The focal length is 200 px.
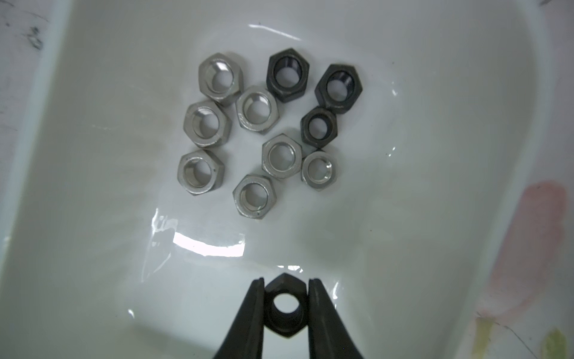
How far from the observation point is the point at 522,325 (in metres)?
0.142

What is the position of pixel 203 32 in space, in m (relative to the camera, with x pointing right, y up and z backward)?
(-0.050, 0.084, -0.125)

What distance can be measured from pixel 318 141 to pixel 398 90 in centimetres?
6.2

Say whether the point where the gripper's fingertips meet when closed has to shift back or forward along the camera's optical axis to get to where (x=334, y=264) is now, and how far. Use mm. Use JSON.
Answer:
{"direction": "forward", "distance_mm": 42}

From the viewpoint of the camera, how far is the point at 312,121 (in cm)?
12.6

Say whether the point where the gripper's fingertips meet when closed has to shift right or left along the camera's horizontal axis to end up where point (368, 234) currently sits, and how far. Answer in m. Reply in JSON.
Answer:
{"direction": "right", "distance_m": 0.057}

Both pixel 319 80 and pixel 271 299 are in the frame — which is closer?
pixel 271 299

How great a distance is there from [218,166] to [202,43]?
73mm

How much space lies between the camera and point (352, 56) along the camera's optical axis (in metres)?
0.128

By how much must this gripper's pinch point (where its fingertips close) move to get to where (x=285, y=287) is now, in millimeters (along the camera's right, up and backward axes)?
(0, 6, 7)

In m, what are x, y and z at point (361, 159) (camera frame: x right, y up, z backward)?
(0.051, 0.011, -0.133)

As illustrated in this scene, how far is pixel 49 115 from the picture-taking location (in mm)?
71

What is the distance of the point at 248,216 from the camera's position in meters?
0.124

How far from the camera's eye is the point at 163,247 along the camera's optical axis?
0.135 m

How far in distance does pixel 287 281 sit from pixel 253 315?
0.024 m

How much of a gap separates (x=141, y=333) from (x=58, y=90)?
14.6cm

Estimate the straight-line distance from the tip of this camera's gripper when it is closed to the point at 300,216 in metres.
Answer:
0.049

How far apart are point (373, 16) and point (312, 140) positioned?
0.083 metres

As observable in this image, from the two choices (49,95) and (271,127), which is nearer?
(49,95)

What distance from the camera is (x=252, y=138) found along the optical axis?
0.130m

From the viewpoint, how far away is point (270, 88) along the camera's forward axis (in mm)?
122

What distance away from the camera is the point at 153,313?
0.137 metres

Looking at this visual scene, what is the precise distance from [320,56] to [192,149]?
0.099 metres

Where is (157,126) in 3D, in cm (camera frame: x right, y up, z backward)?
(-7.9, 2.9, -12.5)
